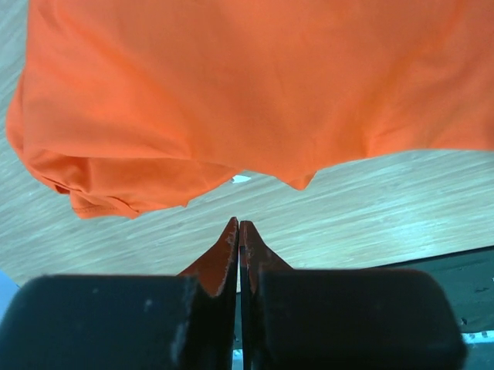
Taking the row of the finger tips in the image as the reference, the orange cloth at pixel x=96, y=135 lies above it.
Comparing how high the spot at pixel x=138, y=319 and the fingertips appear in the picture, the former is lower.
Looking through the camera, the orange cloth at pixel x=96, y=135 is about 226 millimeters away.
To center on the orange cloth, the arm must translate left.
